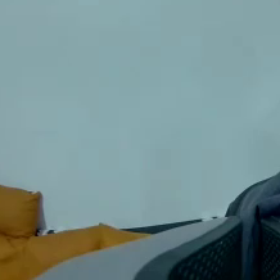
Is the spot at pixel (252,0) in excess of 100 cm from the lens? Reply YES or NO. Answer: NO.
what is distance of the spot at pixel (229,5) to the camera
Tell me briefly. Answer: Around 62.6 cm.
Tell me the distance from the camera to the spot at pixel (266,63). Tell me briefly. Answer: Its depth is about 64.3 cm.
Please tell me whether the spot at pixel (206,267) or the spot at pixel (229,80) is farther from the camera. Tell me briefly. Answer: The spot at pixel (229,80) is further away.
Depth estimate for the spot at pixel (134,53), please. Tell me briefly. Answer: About 69.2 cm from the camera.
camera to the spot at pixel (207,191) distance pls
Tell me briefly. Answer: Roughly 74.4 cm.
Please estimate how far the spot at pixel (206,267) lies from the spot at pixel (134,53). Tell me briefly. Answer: Close to 71.5 cm.
